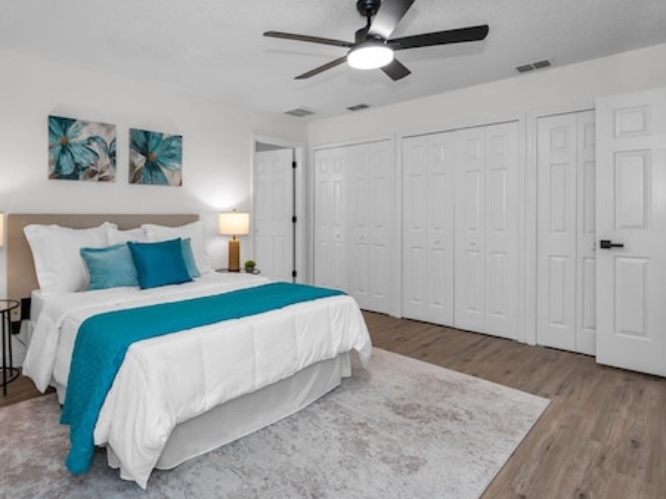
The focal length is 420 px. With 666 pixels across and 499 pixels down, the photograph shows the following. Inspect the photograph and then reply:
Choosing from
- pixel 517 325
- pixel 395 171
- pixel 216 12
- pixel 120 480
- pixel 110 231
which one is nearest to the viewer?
pixel 120 480

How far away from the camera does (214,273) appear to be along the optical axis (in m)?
3.96

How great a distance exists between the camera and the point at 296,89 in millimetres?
4358

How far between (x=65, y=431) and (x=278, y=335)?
4.36ft

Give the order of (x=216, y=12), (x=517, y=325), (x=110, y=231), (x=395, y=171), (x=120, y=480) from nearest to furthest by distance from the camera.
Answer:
1. (x=120, y=480)
2. (x=216, y=12)
3. (x=110, y=231)
4. (x=517, y=325)
5. (x=395, y=171)

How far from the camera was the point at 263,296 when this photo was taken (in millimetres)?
2824

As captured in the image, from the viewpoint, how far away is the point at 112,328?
205 centimetres

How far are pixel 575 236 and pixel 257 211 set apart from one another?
3.68 m

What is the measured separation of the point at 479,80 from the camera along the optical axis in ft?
13.9

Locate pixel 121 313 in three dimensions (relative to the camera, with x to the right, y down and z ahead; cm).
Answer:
(-119, 36, 230)

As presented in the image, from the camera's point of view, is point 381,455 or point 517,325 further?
point 517,325

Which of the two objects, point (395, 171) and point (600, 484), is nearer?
point (600, 484)

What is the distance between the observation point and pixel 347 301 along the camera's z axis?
294 cm

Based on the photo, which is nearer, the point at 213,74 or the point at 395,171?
the point at 213,74

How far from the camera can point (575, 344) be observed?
3891 millimetres

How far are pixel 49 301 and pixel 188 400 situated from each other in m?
1.54

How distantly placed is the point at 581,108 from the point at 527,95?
49 cm

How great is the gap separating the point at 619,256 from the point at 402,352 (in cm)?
188

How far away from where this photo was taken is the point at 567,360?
368cm

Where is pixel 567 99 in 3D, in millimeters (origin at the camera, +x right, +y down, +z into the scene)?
(2065, -1325, 3889)

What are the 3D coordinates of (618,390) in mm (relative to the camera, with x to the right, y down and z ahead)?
(1985, 990, 3075)

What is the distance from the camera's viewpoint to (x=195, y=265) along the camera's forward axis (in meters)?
3.81

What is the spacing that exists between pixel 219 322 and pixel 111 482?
2.87 feet
